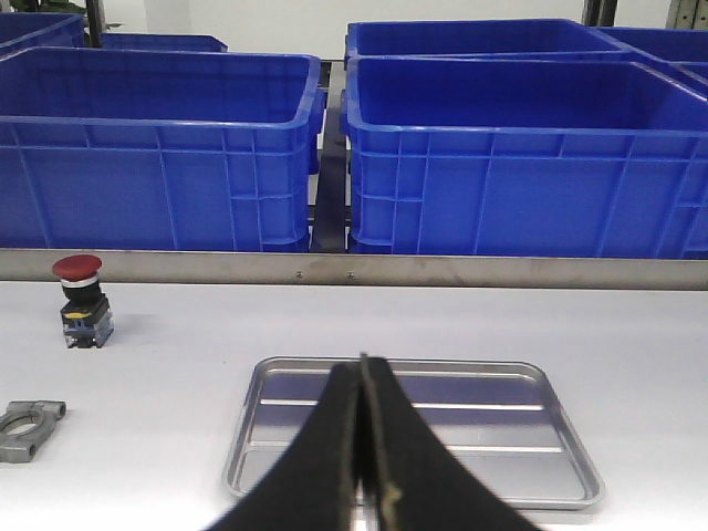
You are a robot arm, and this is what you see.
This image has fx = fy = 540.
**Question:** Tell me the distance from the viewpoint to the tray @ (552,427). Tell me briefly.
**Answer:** About 39.4 centimetres from the camera.

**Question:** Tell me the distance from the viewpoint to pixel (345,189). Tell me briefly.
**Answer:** About 74.9 centimetres from the camera.

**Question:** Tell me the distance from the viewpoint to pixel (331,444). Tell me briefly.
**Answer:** About 8.1 centimetres from the camera.

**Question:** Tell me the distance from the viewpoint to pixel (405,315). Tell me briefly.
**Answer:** About 54.6 centimetres from the camera.

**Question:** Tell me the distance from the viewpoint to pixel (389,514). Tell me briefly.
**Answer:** About 6.5 centimetres from the camera.

